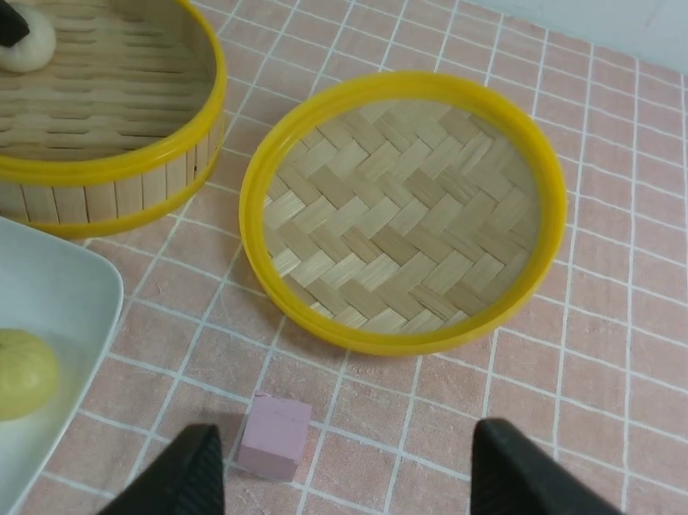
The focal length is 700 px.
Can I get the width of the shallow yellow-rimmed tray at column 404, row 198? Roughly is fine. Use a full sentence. Width-wise, the shallow yellow-rimmed tray at column 404, row 198 comes in at 9 inches.
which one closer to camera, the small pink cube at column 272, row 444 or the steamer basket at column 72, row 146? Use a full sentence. When the small pink cube at column 272, row 444 and the steamer basket at column 72, row 146 are compared by distance to the camera, the closer is the small pink cube.
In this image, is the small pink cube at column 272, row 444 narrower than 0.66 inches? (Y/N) N
